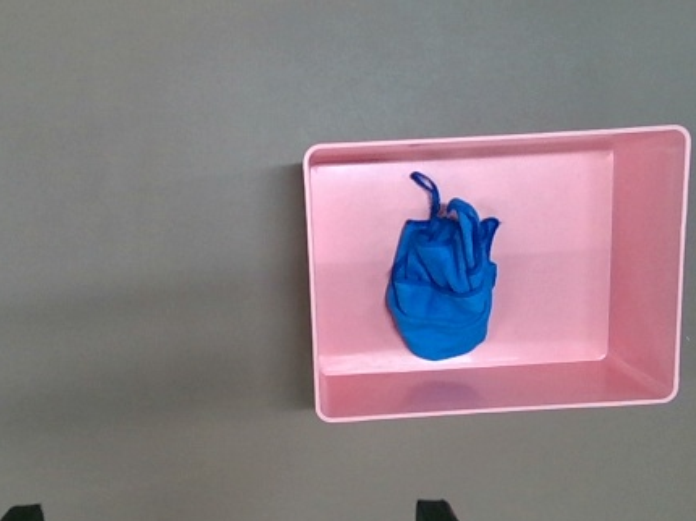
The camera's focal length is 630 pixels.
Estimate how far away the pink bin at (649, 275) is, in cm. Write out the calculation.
Physical span ≈ 33.1 cm
Opposite edges: (310, 284), (681, 264)
Apparent span = √((681 − 310)² + (284 − 264)²) = 372 px
Distance from the camera = focal length × physical span ÷ apparent span = 630 × 33.1 ÷ 372 = 56.1 cm
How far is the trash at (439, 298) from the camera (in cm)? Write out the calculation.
Physical span ≈ 16.4 cm
Opposite edges: (427, 358), (461, 199)
Apparent span = √((461 − 427)² + (358 − 199)²) = 163 px
Distance from the camera = focal length × physical span ÷ apparent span = 630 × 16.4 ÷ 163 = 63.4 cm
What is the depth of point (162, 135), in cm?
61.1
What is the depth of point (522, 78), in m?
0.600
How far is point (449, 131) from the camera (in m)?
0.609
